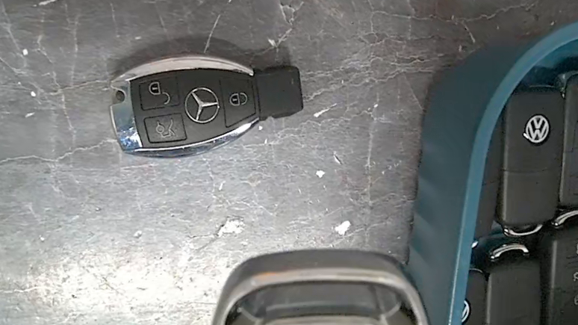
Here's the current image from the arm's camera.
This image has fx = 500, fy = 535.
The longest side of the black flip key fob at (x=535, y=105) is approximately 0.062 meters.
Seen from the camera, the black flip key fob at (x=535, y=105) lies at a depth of 0.230 meters.
